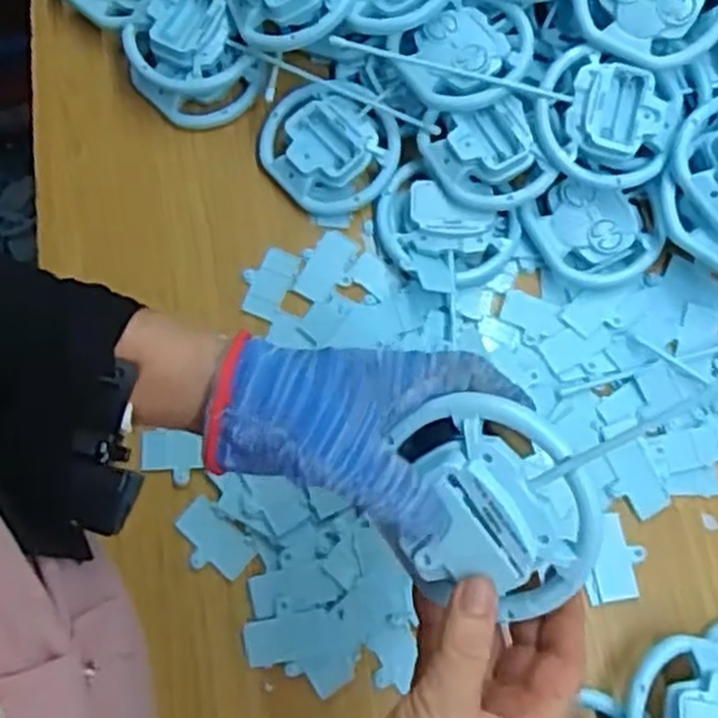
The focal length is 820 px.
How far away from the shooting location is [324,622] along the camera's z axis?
1.802 feet

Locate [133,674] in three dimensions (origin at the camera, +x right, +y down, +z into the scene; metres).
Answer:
(-0.105, 0.141, 0.408)

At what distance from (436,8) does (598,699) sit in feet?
1.538

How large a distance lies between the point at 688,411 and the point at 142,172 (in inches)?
17.50

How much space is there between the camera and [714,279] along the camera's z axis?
24.12 inches

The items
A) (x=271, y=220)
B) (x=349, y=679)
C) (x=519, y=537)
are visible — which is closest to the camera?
(x=519, y=537)

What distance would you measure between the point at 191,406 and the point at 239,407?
1.07 inches

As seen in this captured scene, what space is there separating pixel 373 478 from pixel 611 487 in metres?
0.280

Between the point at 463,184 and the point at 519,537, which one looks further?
the point at 463,184

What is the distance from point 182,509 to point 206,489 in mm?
20

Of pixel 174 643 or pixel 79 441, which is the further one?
pixel 174 643

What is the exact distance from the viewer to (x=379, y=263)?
0.604m

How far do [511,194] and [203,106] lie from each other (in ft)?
0.817

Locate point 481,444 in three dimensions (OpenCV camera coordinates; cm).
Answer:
(5.3, 3.4, 36.5)

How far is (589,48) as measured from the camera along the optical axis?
558 mm

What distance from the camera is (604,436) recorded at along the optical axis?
23.05 inches

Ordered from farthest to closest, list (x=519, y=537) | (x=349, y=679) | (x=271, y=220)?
(x=271, y=220)
(x=349, y=679)
(x=519, y=537)

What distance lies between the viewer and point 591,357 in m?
0.587

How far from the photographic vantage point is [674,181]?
1.846 feet

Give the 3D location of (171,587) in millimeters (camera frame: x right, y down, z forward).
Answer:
(-124, 144, 570)

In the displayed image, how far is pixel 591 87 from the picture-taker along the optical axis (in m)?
0.549

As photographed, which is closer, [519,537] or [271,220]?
[519,537]

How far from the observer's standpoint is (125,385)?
36.7 cm
